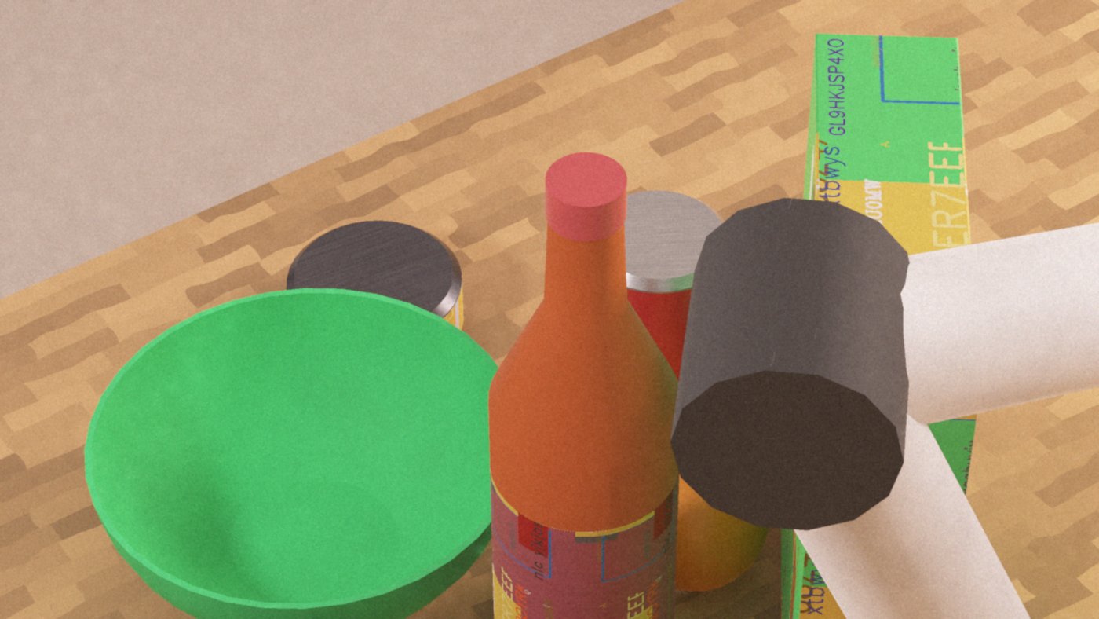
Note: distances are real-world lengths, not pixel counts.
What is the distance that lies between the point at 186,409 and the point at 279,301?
66mm

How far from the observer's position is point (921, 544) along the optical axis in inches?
32.42

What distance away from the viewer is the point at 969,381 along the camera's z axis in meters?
0.814

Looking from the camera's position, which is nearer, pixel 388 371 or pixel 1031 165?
pixel 388 371

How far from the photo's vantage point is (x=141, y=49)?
2749 mm

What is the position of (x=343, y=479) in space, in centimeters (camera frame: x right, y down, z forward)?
(-9.6, 7.9, 138.2)

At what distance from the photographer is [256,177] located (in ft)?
8.599

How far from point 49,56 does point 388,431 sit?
143.9 centimetres

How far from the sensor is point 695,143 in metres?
1.556

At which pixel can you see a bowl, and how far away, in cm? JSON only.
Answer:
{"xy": [297, 458], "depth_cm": 138.8}

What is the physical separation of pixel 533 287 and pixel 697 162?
125mm

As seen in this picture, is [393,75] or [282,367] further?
[393,75]

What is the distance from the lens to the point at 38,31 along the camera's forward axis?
2.769m

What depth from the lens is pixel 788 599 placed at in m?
1.247

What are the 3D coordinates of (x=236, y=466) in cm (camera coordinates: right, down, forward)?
(-14.5, 7.3, 138.0)

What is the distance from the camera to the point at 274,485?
1.379 m

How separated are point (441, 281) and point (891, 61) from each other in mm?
332

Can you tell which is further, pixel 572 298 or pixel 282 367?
pixel 282 367
